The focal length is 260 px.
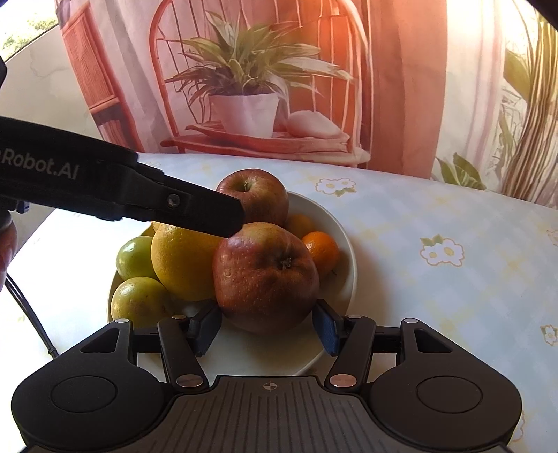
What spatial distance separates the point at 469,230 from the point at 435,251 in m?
0.060

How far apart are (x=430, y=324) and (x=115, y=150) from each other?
21.3 cm

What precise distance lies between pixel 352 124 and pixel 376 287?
289 millimetres

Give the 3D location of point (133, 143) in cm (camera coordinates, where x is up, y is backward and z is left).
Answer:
(27.4, -60.7, 36.1)

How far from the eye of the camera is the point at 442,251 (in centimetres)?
19.8

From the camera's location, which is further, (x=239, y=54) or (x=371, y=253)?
(x=239, y=54)

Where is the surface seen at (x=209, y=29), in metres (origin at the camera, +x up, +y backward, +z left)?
(0.358, -0.318, 0.094)

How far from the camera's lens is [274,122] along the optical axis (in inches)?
16.42

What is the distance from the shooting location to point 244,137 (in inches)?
18.51

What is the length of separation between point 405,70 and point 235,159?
289mm

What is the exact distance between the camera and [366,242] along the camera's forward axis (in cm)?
22.3

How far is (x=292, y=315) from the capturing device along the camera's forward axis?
12.3 centimetres

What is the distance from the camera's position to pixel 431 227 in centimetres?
22.1

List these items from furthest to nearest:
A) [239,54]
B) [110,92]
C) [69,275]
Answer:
[110,92]
[239,54]
[69,275]

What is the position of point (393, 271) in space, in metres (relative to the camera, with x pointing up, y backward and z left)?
(-0.023, -0.196, -0.104)

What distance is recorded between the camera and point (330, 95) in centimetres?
34.4

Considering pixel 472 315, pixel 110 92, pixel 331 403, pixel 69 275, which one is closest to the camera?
pixel 331 403

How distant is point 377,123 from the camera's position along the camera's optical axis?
350mm

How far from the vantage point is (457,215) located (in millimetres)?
225

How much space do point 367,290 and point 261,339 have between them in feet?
0.290

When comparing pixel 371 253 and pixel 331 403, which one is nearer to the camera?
pixel 331 403

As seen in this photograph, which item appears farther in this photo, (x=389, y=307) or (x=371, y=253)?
(x=371, y=253)

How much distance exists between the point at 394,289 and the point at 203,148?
1.620 feet
